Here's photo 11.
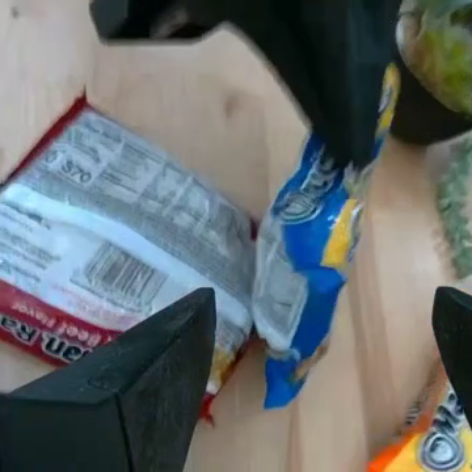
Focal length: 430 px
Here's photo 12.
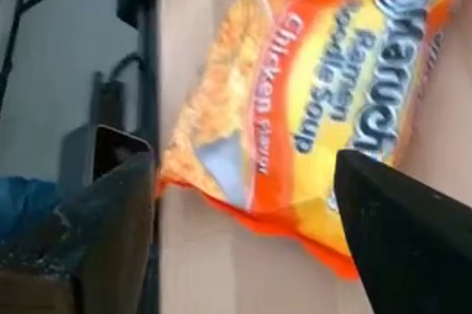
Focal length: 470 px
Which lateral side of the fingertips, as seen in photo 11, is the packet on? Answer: Left
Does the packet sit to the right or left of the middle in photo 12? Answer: Right
